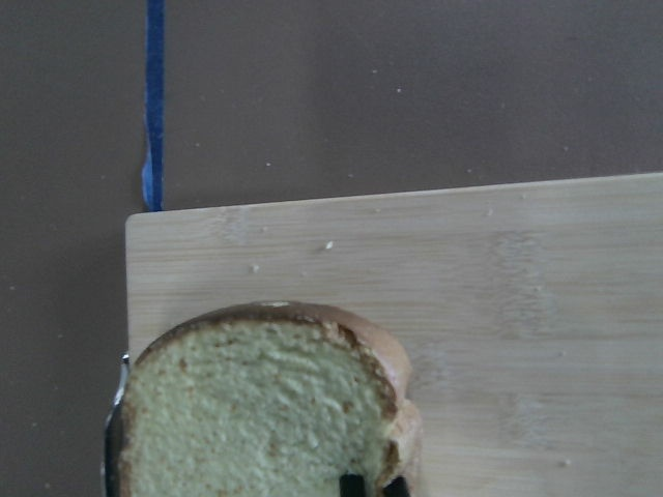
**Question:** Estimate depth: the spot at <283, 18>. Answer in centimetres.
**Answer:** Estimated at 21.5 cm.

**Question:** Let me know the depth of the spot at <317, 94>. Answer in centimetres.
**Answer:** Depth: 21.0 cm.

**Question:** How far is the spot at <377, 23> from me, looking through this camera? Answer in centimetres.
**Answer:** Close to 20.4 cm.

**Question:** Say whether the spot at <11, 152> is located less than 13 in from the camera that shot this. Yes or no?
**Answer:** yes

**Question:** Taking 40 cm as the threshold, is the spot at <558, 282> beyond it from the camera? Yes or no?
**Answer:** no

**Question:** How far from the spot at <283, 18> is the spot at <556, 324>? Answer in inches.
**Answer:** 6.7 in or so.

